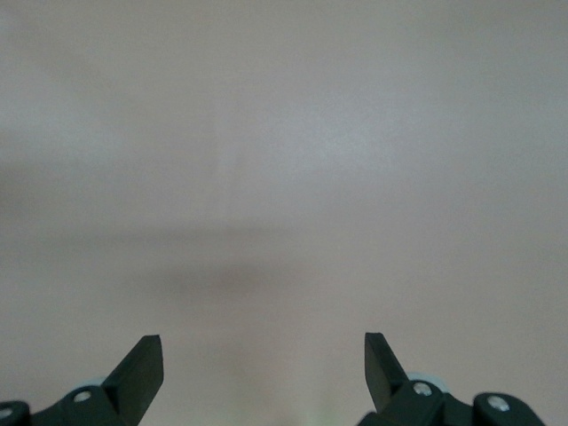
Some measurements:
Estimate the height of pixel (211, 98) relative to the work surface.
about 0.0 in
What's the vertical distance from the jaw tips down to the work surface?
about 19.9 in
